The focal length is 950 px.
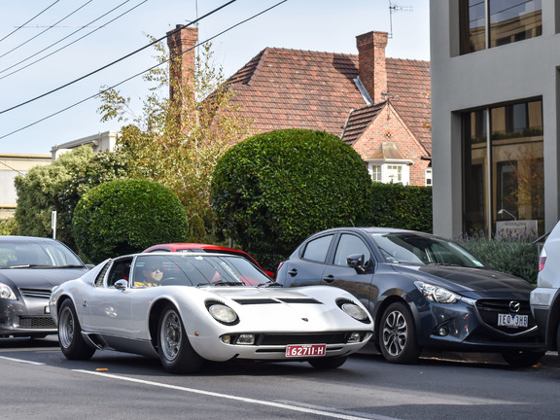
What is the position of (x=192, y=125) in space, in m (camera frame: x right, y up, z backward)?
(-2.78, 2.66, -30.19)

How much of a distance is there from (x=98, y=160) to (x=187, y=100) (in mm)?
8987

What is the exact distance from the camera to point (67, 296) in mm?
12037

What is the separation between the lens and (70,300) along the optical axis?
11.9 metres

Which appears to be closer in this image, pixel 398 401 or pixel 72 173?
pixel 398 401

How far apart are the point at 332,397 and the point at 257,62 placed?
35535mm

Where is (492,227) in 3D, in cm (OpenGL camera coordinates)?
(396, -32, -1779)

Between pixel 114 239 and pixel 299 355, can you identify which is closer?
pixel 299 355

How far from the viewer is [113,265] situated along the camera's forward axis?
11.5 m

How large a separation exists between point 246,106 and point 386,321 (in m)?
29.0

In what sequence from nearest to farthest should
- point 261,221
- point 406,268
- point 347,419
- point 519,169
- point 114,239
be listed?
point 347,419
point 406,268
point 519,169
point 261,221
point 114,239

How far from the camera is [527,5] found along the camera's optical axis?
17366 millimetres

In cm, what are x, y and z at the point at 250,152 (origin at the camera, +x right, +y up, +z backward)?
(-64, 125, -2058)

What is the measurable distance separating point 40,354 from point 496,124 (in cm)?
959

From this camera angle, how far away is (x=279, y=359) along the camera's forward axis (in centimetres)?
934

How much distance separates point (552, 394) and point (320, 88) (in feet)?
114

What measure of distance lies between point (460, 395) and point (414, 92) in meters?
37.3

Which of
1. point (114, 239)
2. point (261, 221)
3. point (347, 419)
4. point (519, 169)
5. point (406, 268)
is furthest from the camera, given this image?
point (114, 239)

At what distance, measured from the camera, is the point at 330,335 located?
9.53m

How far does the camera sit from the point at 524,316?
10.6 m

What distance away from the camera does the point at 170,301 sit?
9698 mm

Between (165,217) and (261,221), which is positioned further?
(165,217)

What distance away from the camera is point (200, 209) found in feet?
96.6
